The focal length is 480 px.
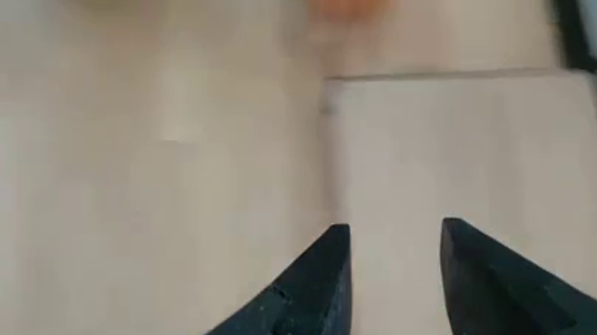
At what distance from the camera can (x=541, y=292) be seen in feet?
0.228

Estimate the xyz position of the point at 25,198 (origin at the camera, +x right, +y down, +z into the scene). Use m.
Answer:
(-0.201, 0.023, 0.372)

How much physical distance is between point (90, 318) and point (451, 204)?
263 millimetres

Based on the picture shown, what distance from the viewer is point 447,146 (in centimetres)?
33.0

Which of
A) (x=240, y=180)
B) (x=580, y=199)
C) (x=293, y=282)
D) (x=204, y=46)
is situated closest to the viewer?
(x=293, y=282)

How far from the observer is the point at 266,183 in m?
0.370

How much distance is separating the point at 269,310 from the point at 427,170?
27.6cm

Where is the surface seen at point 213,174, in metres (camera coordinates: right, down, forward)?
(-0.064, 0.006, 0.373)

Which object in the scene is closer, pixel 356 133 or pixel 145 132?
pixel 356 133

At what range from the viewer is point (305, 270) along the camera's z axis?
0.080 meters

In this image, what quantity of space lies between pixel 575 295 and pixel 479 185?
0.877 ft

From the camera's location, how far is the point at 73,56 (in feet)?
1.330

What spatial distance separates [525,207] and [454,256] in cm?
25.8

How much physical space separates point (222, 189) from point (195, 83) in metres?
0.092

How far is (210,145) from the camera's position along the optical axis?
38.0 centimetres

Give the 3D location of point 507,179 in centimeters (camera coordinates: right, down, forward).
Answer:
(14.7, 0.8, 32.2)

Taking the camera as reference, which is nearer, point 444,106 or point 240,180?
point 444,106

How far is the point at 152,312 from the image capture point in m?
0.346

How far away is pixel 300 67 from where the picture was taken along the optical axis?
39.8cm

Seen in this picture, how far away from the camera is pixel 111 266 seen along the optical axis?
0.356 metres

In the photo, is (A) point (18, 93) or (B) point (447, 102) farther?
(A) point (18, 93)

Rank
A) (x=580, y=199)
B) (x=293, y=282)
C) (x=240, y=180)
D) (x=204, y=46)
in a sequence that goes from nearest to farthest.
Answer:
(x=293, y=282)
(x=580, y=199)
(x=240, y=180)
(x=204, y=46)

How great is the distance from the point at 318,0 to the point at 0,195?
0.290 m
